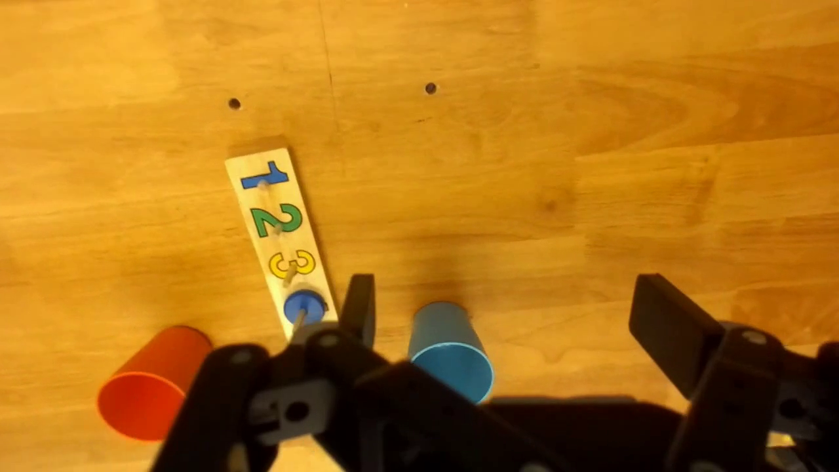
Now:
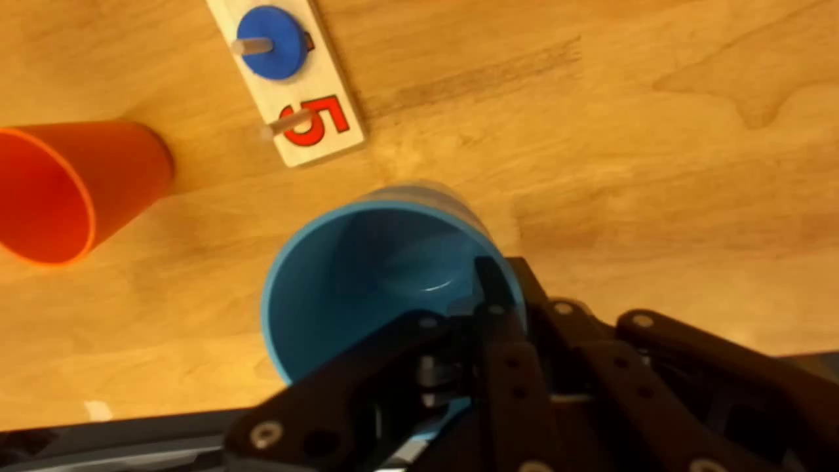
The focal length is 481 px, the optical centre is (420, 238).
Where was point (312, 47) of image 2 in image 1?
[327, 309]
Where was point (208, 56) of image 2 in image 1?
[254, 299]
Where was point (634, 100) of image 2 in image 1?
[497, 347]
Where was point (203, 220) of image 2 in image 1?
hidden
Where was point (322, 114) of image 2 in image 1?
hidden
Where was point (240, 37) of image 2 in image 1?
[286, 305]
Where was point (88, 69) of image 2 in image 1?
[163, 294]
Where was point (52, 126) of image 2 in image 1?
[161, 357]
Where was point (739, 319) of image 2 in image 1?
hidden
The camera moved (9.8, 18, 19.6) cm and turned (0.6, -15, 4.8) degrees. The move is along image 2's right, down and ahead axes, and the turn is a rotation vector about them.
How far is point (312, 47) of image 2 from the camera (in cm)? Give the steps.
In image 1: (327, 309)
Lens distortion: small
Corrected for the turn = (327, 309) rotated by (-0.6, 15, -4.8) degrees = (460, 315)
Disparity in y = 315 − 47 = 268 px
Pixels from centre = 315 − 238 = 77 px
Depth = (focal length × move down − pixels from centre × move ahead) ÷ disparity = (481 × 18 − 77 × 19.6) ÷ 268 = (8658 − 1509.2) ÷ 268 = 7148.8 ÷ 268 = 26.7 cm
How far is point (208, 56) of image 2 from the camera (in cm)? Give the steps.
In image 1: (254, 299)
Lens distortion: small
Corrected for the turn = (254, 299) rotated by (-0.6, 15, -4.8) degrees = (391, 309)
Disparity in y = 309 − 56 = 253 px
Pixels from centre = 309 − 238 = 71 px
Depth = (focal length × move down − pixels from centre × move ahead) ÷ disparity = (481 × 18 − 71 × 19.6) ÷ 253 = (8658 − 1391.6) ÷ 253 = 7266.4 ÷ 253 = 28.7 cm
